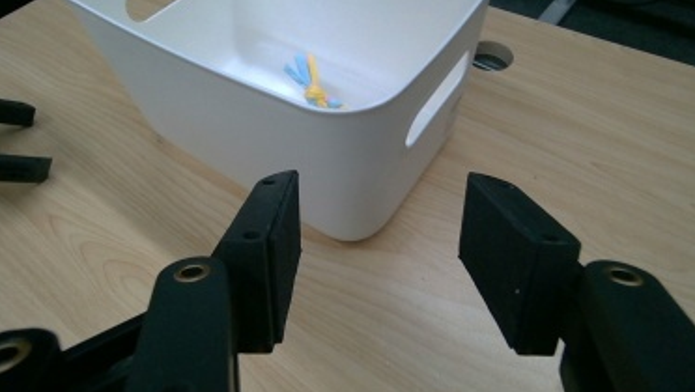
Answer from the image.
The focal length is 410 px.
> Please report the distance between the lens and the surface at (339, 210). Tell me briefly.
Depth: 0.261 metres.
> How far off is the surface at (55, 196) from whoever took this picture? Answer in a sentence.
That's 0.350 metres.
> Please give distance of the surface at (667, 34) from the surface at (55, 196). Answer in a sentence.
I get 1.767 metres.
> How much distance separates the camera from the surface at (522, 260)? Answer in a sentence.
That's 0.076 metres.
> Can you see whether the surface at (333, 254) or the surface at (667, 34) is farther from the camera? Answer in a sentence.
The surface at (667, 34) is further.
